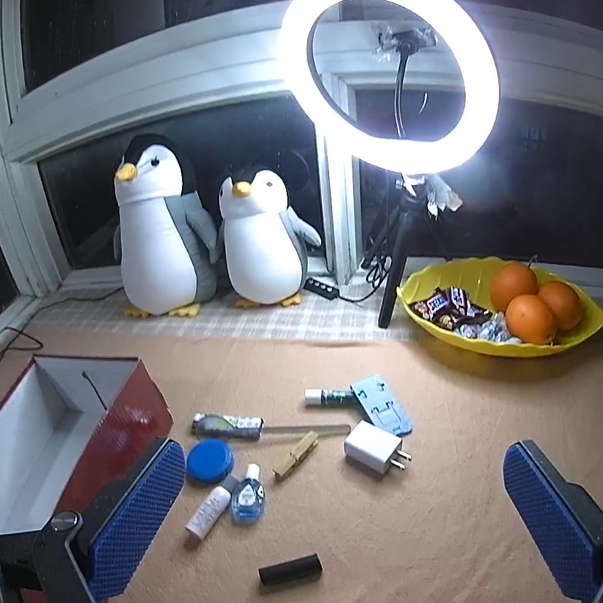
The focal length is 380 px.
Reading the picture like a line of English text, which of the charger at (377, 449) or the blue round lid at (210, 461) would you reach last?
The charger.
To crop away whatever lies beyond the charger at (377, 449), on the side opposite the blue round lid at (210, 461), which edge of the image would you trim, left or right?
Right.
